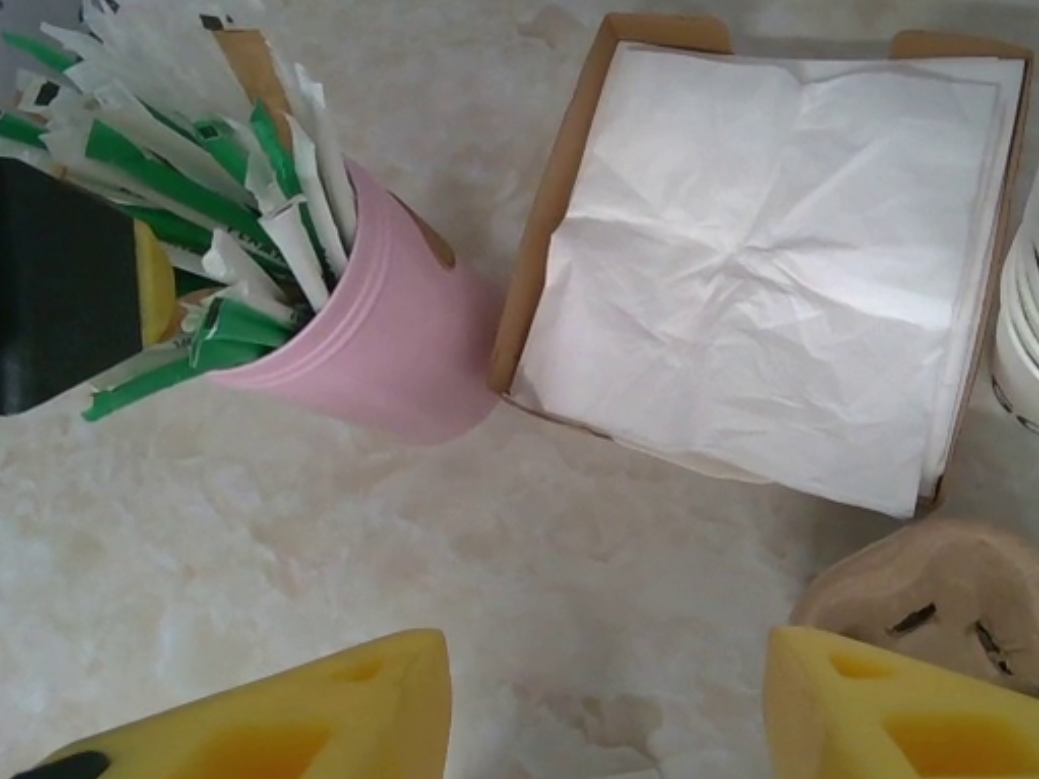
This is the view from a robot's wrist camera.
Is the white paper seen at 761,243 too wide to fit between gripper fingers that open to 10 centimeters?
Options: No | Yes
Yes
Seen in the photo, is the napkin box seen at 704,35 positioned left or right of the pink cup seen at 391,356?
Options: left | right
right
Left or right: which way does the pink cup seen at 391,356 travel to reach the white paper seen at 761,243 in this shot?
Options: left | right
right
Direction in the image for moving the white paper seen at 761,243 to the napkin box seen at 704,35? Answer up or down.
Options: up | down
up
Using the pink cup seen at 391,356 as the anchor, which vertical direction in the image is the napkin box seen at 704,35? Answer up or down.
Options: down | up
up
